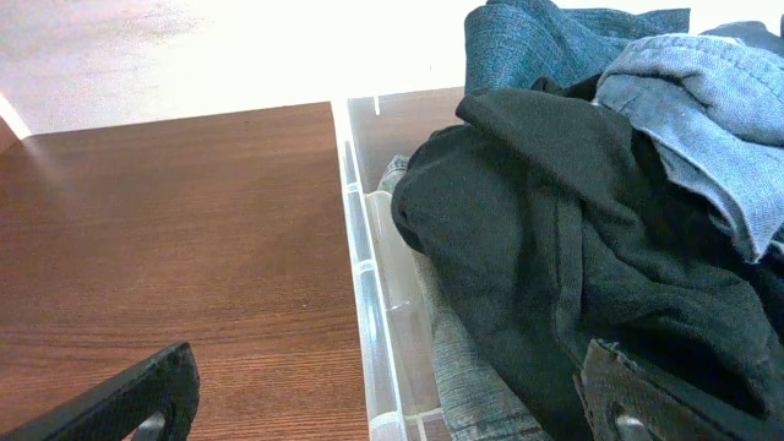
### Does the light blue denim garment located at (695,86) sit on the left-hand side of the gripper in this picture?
No.

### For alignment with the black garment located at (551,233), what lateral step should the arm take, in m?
0.054 metres right or so.

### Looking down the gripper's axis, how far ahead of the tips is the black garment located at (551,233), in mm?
Looks like 48 millimetres.

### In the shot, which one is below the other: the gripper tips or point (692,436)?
Point (692,436) appears below the gripper tips in the shot.

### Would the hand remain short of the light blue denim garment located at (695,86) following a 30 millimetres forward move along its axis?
Yes.

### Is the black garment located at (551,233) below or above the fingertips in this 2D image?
In the 2D image, the black garment located at (551,233) is above the fingertips.

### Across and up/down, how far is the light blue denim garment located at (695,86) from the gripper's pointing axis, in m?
It's 0.103 metres right and 0.055 metres up in the gripper's frame.

